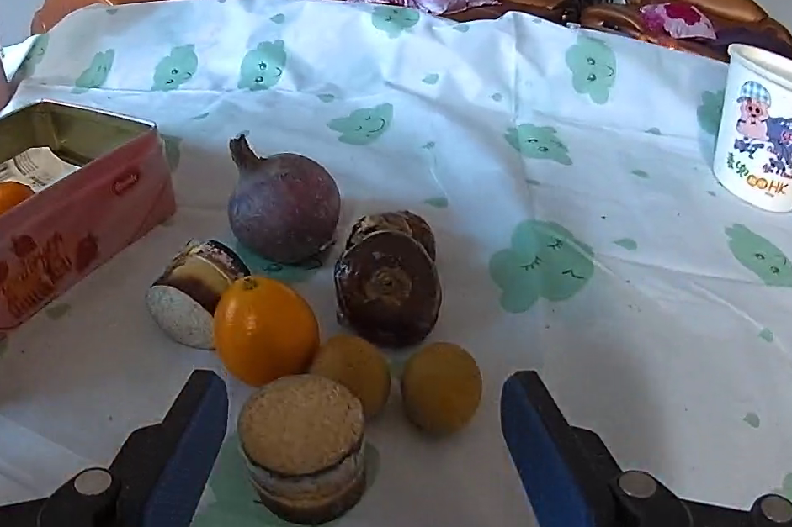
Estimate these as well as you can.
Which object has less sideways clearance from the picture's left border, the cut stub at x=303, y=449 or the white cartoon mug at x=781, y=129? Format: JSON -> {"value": "the cut stub"}
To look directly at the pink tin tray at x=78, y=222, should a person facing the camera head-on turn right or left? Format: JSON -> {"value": "right"}
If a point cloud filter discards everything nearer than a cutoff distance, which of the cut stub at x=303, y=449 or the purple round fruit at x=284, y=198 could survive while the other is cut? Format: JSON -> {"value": "the purple round fruit"}
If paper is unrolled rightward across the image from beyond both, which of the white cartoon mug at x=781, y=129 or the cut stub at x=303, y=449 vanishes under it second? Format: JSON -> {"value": "the white cartoon mug"}
